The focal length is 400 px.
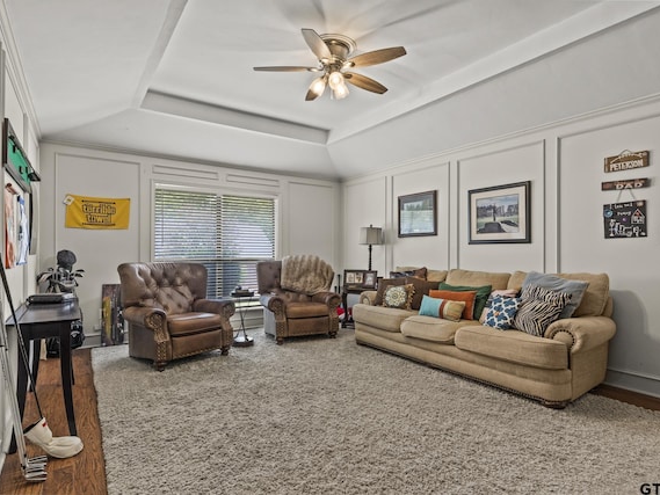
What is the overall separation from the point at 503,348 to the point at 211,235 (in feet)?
13.8

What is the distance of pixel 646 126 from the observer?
3.32 meters

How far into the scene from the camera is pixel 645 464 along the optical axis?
2119mm

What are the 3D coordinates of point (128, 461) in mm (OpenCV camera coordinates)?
(-1071, 1139, 2122)

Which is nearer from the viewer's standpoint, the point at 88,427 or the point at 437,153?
the point at 88,427

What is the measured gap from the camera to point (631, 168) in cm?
340

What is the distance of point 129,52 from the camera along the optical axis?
9.32ft

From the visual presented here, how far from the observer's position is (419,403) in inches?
116

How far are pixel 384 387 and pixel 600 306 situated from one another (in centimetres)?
190

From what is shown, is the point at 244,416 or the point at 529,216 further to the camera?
the point at 529,216

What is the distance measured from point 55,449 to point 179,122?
358cm

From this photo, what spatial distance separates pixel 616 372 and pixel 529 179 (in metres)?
1.98

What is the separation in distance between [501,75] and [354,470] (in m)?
3.45

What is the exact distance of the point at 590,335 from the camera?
9.52ft

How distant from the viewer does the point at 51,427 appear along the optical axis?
258 cm

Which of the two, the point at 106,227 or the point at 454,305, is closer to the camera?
the point at 454,305

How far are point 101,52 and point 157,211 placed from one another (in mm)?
2866

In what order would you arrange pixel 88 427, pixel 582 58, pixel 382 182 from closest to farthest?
pixel 88 427 → pixel 582 58 → pixel 382 182

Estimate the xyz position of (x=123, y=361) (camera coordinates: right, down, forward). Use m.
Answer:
(-2.11, 1.16, 4.08)

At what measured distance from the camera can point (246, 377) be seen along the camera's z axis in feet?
11.6

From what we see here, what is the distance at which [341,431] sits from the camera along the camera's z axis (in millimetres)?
2478

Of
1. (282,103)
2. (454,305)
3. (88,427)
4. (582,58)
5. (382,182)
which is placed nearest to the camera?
(88,427)

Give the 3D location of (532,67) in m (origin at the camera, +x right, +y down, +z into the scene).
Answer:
(1.76, -1.56, 3.46)
